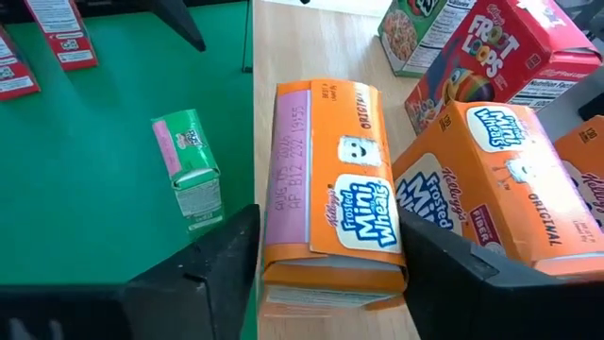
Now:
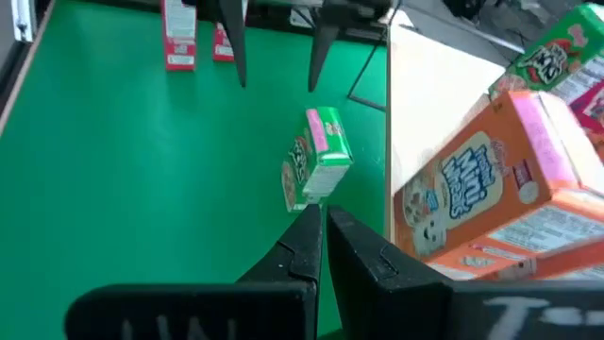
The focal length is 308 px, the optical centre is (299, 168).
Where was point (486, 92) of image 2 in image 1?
[376, 33]
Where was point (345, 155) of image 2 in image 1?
[208, 169]
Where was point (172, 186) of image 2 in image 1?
[36, 248]
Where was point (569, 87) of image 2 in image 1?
[450, 15]
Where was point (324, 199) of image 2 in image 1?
[218, 211]
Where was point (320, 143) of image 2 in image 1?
[171, 163]
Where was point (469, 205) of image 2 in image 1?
hidden
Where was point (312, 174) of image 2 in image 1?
[178, 199]
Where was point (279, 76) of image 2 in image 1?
[154, 67]
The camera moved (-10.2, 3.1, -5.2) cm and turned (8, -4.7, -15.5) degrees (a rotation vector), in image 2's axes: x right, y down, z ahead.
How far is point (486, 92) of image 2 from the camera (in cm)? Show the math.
In image 1: (376, 33)
Lens distortion: small
Without the rotation = (376, 33) rotated by (-8, 4.7, 15.5) degrees = (426, 106)
Shift in x = 426 - 486 = -60 px
Pixels from centre = 426 - 299 = 127 px
Depth = (focal length * move right - pixels from centre * move ahead) / shift = (308 * (-10.2) - 127 * (-5.2)) / (-60) = (-3141.6 - (-660.4)) / (-60) = -2481.2 / (-60) = 41.4 cm
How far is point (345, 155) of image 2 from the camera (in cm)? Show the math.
In image 1: (208, 169)
Lens distortion: small
Without the rotation = (208, 169) rotated by (-8, 4.7, 15.5) degrees = (231, 191)
Shift in x = 231 - 345 = -114 px
Pixels from centre = 231 - 299 = -68 px
Depth = (focal length * move right - pixels from centre * move ahead) / shift = (308 * (-10.2) - (-68) * (-5.2)) / (-114) = (-3141.6 - 353.6) / (-114) = -3495.2 / (-114) = 30.7 cm
